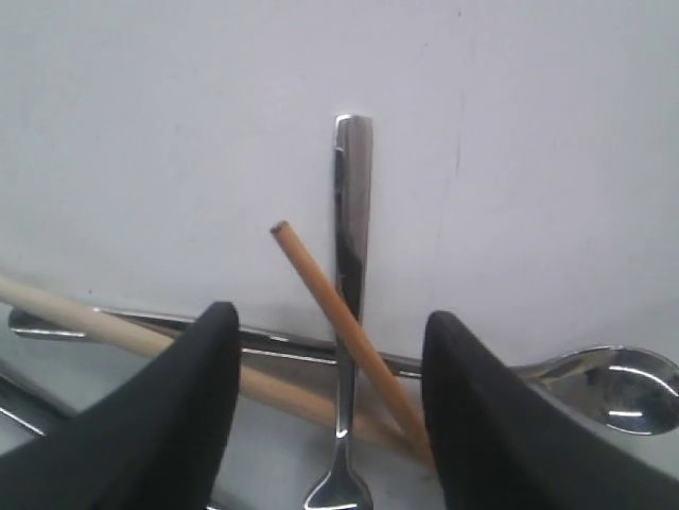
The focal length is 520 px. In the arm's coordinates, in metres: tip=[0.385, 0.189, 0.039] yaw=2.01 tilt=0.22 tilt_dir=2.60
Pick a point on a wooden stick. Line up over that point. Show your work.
Wooden stick: at (357, 342)
Spot straight below the gripper: (312, 312)
Error right in the picture ≈ 0.012 m
Error up in the picture ≈ -0.006 m
Picture right, in the arm's axes = (cos(yaw), sin(yaw)) = (cos(2.01), sin(2.01)) = (-0.425, 0.905)
Picture up, in the arm's axes = (-sin(yaw), cos(yaw)) = (-0.905, -0.425)
Move = error right × picture right + error up × picture up = 0.012 × (-0.425, 0.905) + (-0.006) × (-0.905, -0.425) = (0.000, 0.013) m
Goal = tip + move = (0.385, 0.189) + (0.000, 0.013) = (0.385, 0.202) m
Length of the move = √(0.000² + 0.013²) = 0.013 m
Lined up already (within 0.02 m)? 0.013 < 0.02, so yes
